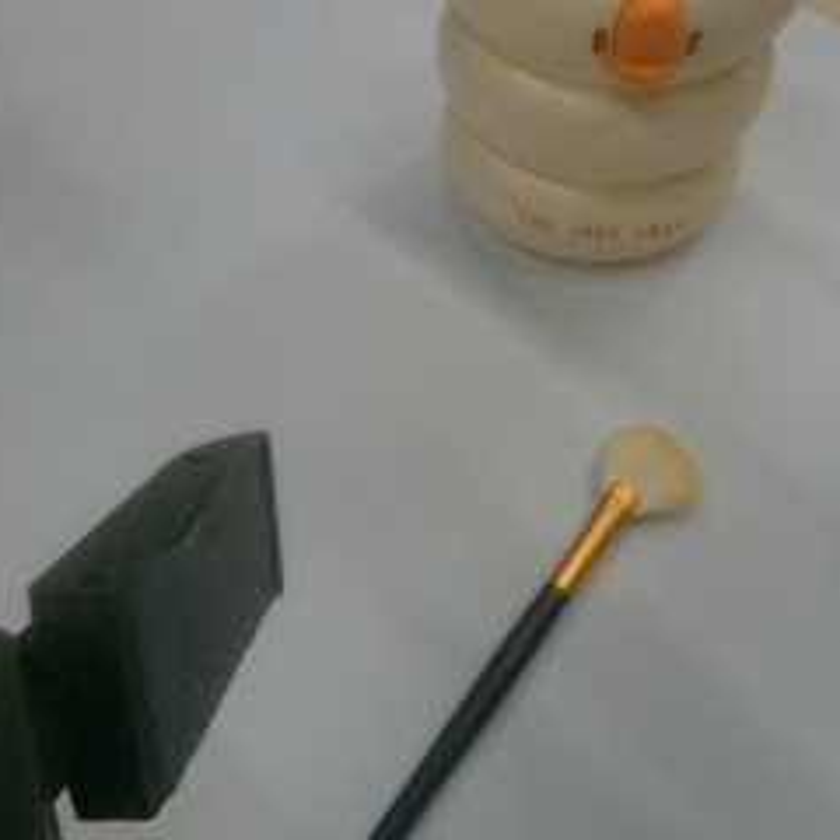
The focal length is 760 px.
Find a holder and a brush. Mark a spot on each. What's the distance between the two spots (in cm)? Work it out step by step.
Holder: pixel (610, 134), depth ≈ 20.8 cm
Brush: pixel (565, 568), depth ≈ 19.1 cm
Offset in the image plane ≈ 11.6 cm
Depth offset = 20.8 - 19.1 = 1.7 cm
Distance = sqrt(offset in the image plane^2 + depth offset^2) = sqrt(11.6^2 + 1.7^2) = 11.7 cm
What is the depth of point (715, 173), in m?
0.236
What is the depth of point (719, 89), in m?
0.205
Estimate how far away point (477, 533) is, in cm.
20.3
